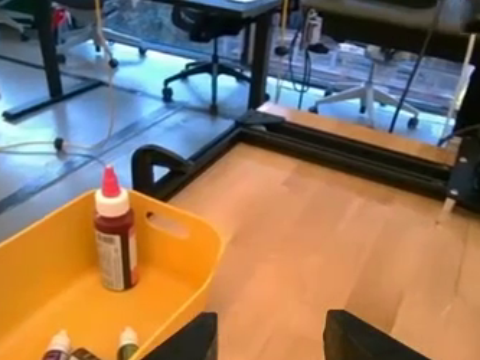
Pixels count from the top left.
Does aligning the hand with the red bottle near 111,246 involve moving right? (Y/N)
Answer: N.
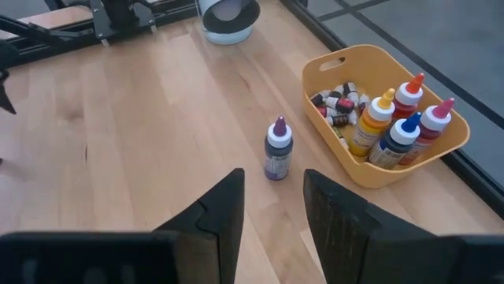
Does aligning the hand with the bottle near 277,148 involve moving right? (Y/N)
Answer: Y.
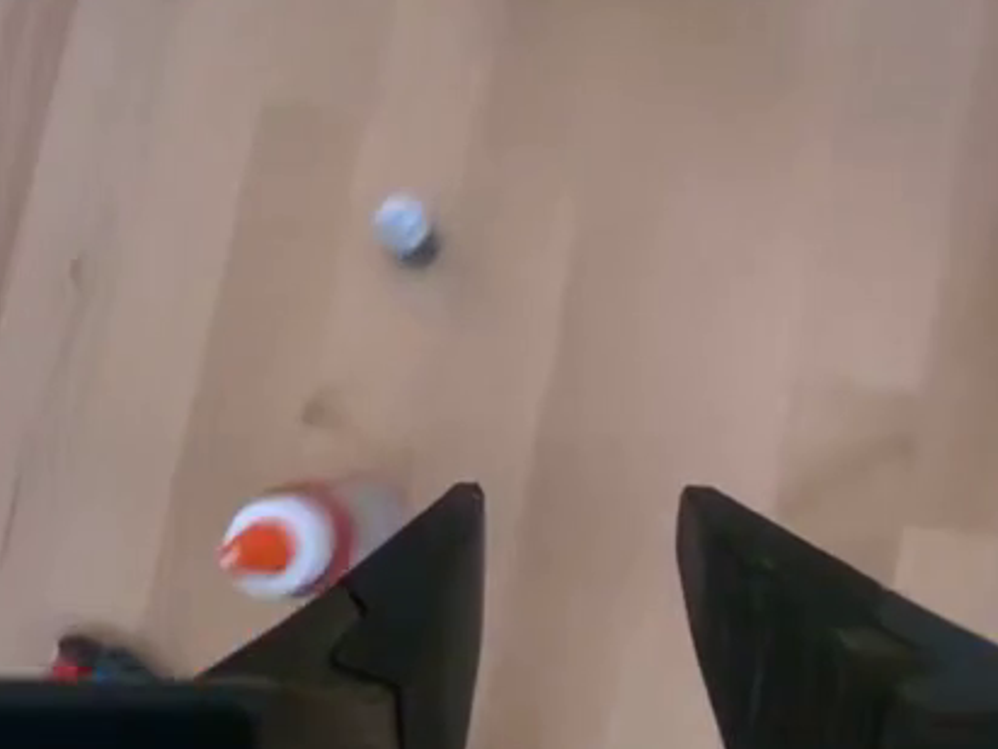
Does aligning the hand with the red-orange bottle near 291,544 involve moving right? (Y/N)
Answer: N.
